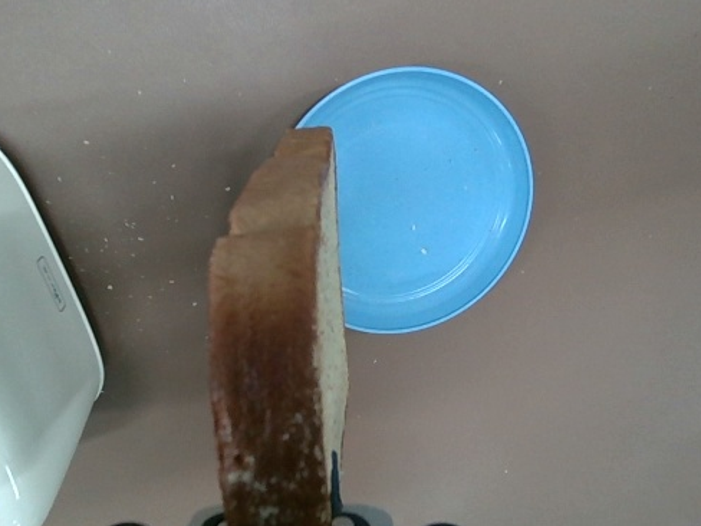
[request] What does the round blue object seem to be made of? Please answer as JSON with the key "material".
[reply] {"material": "plastic"}
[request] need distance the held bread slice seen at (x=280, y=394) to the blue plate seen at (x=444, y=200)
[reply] 35.0 cm
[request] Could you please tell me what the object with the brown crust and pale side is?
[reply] A piece of bread
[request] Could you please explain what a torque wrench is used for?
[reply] It is used to tighten a bolt or nut to a specific torque.
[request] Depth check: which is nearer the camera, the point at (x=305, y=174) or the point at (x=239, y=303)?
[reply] The point at (x=239, y=303)
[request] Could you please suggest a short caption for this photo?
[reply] Gripper holding bread near a blue plate
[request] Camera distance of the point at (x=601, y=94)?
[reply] 42.8 cm
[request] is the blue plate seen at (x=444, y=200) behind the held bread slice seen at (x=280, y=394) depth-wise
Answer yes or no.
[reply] Yes
